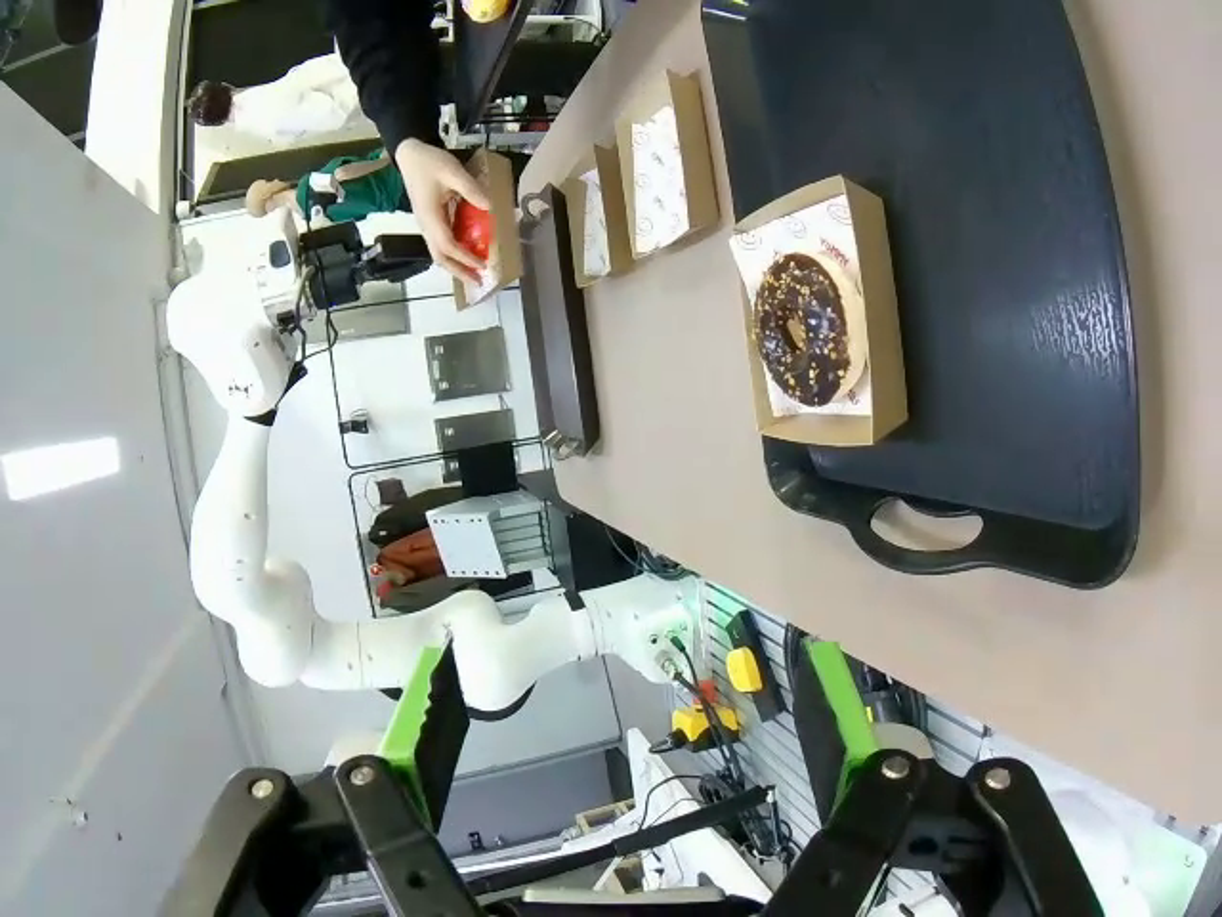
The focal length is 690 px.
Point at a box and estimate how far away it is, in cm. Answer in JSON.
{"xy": [659, 128], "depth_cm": 57.0}
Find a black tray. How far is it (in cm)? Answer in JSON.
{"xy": [951, 106], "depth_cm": 28.0}
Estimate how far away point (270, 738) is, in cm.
393.0
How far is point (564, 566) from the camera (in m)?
1.974
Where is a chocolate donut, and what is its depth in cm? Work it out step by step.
Position in the image: (799, 306)
Endpoints: (792, 254), (809, 406)
Size in the image = √((809 - 792)² + (406 - 254)²) = 153 px
Real size ≈ 9.3 cm
Distance from the camera = focal length · real size / size in the image = 690 · 9.3 / 153 = 41.9 cm
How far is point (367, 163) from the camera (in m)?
2.446
